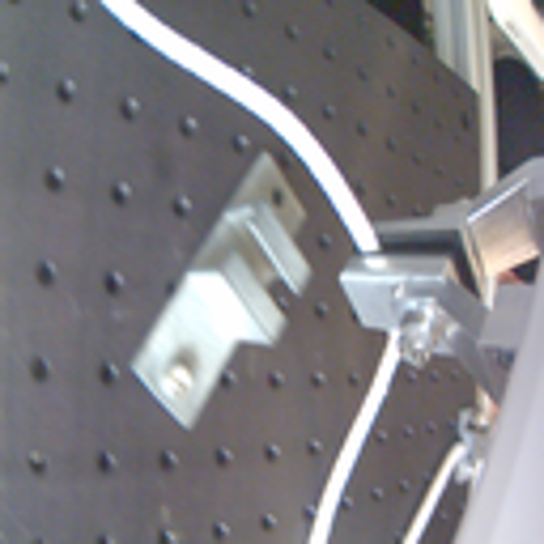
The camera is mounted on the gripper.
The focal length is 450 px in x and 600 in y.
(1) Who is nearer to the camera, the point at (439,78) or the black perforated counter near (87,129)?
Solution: The black perforated counter near (87,129).
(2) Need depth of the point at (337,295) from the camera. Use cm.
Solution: Around 22.1 centimeters.
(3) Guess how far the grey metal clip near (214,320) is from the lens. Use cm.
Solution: Around 17.7 centimeters.
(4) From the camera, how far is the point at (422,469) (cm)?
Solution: Around 26.3 centimeters.
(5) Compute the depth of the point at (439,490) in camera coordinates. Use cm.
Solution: Around 27.4 centimeters.
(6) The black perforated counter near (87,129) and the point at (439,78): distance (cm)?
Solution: Around 23.7 centimeters.
